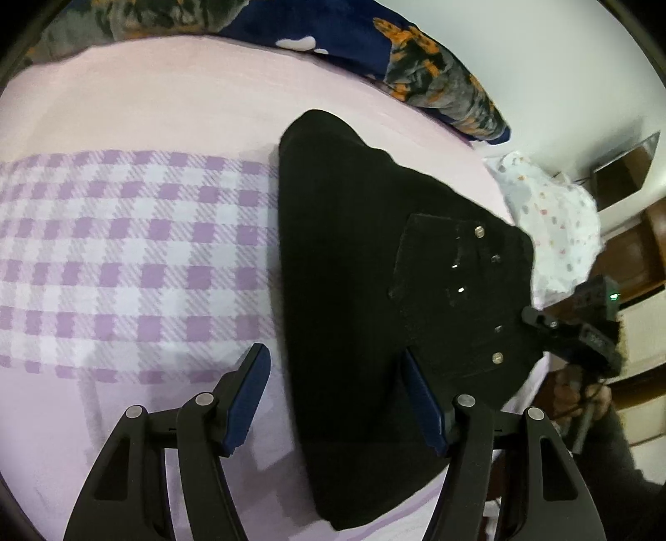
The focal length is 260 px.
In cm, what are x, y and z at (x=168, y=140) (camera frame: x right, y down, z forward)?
(-11.5, -9.8, 13.0)

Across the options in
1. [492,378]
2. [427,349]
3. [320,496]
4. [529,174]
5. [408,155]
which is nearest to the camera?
[320,496]

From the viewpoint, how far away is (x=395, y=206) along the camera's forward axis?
0.154 meters

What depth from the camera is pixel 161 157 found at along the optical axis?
125 millimetres

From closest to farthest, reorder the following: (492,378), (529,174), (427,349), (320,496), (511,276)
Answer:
1. (320,496)
2. (427,349)
3. (492,378)
4. (511,276)
5. (529,174)

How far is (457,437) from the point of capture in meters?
0.060

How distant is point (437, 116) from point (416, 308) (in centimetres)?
45.0

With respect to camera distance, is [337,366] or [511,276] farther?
[511,276]

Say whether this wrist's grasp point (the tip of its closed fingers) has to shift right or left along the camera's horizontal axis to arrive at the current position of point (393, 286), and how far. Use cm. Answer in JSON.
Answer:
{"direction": "right", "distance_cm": 3.4}

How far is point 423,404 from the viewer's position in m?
0.084

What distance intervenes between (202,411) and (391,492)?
0.119m

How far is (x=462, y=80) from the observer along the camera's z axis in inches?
12.11

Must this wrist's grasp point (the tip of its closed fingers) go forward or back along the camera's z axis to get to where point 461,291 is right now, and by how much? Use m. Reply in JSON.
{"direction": "forward", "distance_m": 0.043}

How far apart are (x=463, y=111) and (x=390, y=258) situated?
0.443 m

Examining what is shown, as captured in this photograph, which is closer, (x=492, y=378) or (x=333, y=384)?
(x=333, y=384)

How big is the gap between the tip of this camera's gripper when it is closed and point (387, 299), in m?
0.039

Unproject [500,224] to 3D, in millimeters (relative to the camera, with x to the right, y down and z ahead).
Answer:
(161, -55, 204)

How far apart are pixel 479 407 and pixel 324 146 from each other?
0.152 metres

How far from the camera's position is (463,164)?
15.66 inches

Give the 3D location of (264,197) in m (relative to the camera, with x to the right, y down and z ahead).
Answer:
(-0.046, -0.055, 0.158)

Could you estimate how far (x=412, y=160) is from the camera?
28.2 centimetres

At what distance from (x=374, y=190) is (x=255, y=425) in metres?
0.149

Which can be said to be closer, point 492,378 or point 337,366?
point 337,366

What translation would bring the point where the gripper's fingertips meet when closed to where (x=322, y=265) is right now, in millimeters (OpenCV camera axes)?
(-6, -43, 0)

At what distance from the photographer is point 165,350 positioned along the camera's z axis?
10.1 cm

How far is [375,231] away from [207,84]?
8.03 inches

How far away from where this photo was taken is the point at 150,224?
113 millimetres
